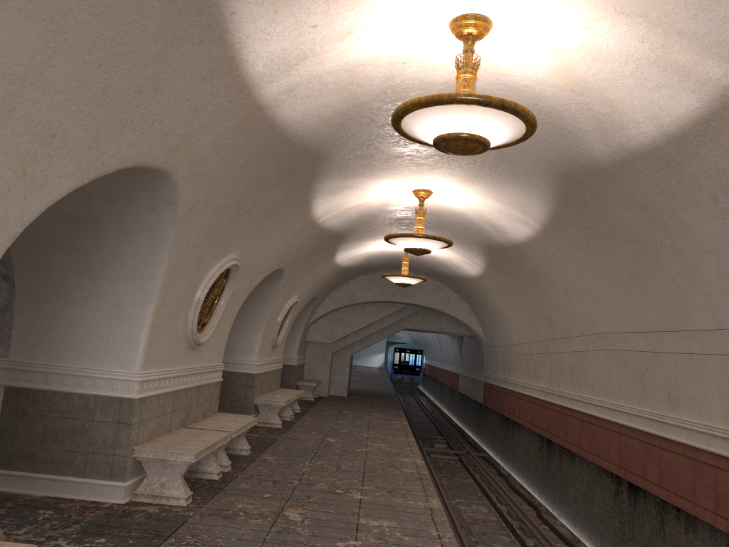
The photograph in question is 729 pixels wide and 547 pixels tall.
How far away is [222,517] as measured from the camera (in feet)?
19.0

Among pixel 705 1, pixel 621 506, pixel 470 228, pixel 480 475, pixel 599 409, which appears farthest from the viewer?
pixel 480 475

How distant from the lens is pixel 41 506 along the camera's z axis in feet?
18.4

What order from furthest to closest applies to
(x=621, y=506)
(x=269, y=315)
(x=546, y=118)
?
(x=269, y=315) → (x=621, y=506) → (x=546, y=118)

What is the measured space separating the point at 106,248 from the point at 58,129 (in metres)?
2.63

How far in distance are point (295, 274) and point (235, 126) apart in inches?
280

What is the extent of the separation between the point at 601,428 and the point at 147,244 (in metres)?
6.81

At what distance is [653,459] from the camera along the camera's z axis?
24.2 feet

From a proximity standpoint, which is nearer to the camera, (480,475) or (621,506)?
(621,506)

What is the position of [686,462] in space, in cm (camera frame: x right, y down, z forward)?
(337, 198, 660)

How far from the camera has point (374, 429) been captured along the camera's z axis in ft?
43.1

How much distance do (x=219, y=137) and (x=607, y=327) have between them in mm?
6044

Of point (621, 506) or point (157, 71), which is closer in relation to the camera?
point (157, 71)

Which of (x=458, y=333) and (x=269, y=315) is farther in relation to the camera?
(x=458, y=333)

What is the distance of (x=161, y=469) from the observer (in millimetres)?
6109

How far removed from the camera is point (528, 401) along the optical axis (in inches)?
533

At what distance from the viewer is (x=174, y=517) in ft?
18.5

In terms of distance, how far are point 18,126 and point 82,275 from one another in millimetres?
3149

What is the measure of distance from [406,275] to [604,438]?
5.67 m

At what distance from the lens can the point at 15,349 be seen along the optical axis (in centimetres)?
613

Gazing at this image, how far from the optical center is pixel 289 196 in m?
7.68

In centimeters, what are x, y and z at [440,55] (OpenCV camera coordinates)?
(60, -172, 500)

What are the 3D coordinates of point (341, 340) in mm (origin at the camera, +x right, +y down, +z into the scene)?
(-740, 2130, 20203)
